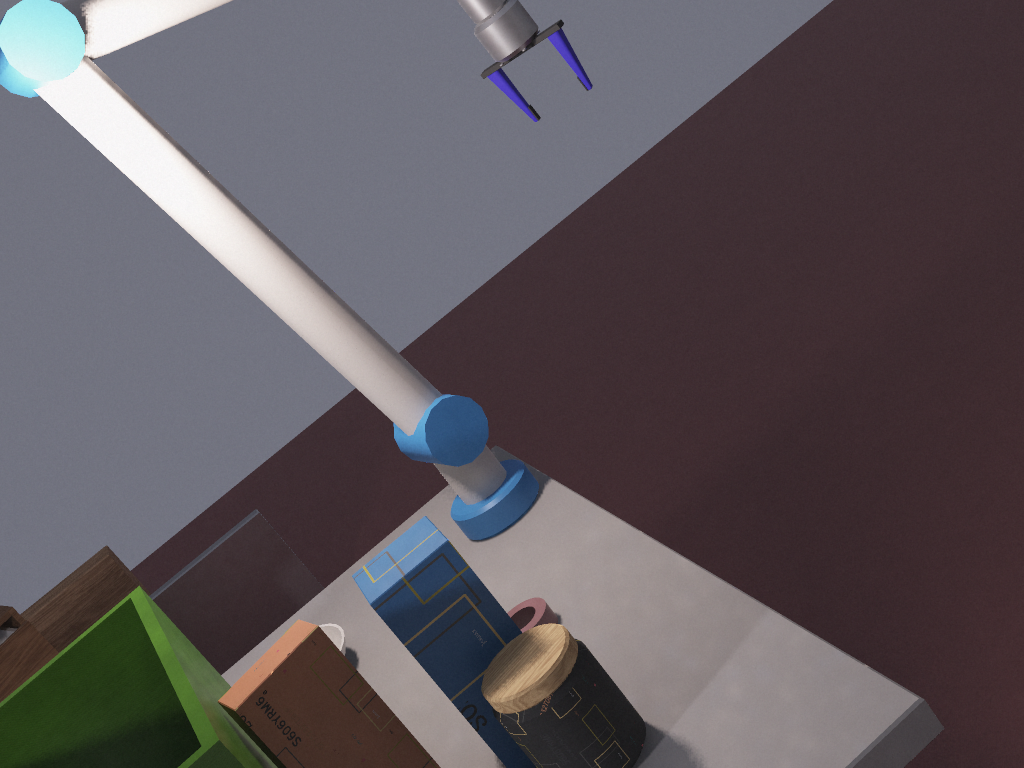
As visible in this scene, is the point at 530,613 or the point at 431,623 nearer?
the point at 431,623

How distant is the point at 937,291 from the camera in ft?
10.694

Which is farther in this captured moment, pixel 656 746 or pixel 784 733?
pixel 656 746

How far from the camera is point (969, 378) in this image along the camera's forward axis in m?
2.859

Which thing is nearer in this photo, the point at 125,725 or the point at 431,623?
the point at 431,623

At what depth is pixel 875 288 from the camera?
136.81 inches

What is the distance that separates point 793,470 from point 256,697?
7.087ft

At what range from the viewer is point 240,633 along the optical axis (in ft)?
12.367

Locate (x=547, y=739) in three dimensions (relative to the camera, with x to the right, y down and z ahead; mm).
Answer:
(24, 241, 934)

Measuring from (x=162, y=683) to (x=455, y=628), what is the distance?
14.53 inches

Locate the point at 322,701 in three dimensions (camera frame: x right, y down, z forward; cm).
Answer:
(-13.8, 23.1, 100.3)

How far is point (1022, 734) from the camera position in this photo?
1987 millimetres

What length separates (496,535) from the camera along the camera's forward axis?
141.2cm

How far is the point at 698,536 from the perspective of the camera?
300.2 centimetres

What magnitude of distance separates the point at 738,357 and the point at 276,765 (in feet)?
9.021

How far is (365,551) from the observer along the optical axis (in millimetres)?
4113

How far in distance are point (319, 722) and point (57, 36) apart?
2.074ft

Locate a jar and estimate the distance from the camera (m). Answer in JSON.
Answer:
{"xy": [562, 703], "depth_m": 0.926}
